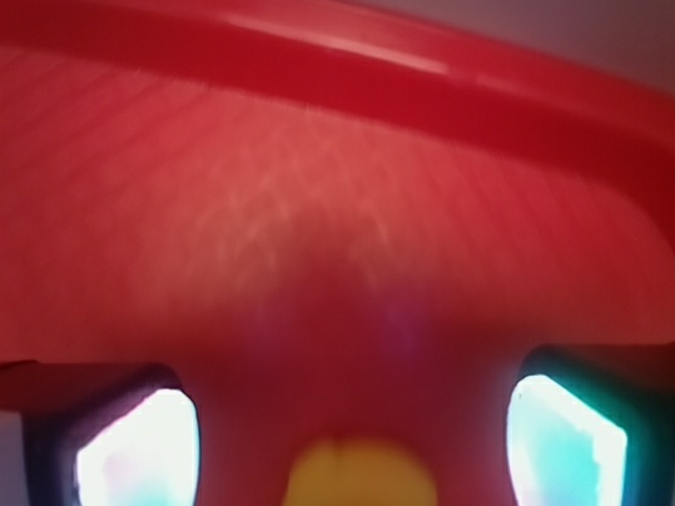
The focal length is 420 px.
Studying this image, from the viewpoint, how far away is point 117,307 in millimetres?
95

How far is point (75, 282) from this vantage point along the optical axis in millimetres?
94

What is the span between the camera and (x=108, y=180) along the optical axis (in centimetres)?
9.3

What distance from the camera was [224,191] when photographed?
0.10 meters

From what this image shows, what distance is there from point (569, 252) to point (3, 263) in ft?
0.45

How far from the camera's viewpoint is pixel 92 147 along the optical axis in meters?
0.09

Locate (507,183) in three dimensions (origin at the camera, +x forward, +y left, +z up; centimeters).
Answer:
(10.1, -4.2, 1.7)

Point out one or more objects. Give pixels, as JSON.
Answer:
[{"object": "duck", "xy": [358, 487]}]

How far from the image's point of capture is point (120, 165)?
9.3 centimetres

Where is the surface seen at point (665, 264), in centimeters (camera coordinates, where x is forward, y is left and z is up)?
(10.6, -8.8, -0.3)

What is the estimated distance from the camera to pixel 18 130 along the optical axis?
91 mm

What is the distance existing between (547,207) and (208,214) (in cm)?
8.3

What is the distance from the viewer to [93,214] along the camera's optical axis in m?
0.09

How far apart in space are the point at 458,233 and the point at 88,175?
3.50 inches

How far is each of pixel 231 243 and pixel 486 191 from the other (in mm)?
63
